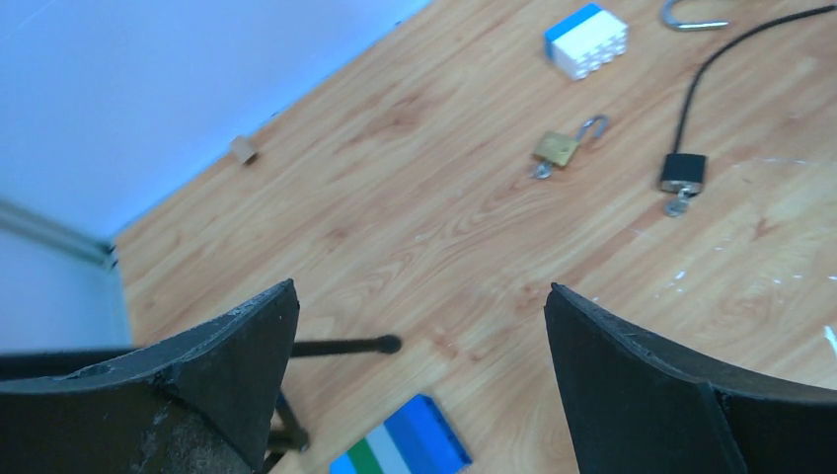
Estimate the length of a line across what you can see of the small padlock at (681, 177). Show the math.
Actual size ≈ 5.5 cm
Endpoints: (678, 215), (684, 153)
Size in the image = √((684 - 678)² + (215 - 153)²) = 62 px
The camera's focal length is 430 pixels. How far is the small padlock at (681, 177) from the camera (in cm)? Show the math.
Depth = focal length × actual size / size in the image = 430 × 5.5 / 62 = 38.1 cm
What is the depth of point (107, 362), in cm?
7.7
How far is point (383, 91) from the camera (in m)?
0.562
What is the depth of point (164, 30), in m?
0.488
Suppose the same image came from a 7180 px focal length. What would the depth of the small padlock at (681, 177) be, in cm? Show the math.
Depth = focal length × actual size / size in the image = 7180 × 5.5 / 62 = 636.9 cm
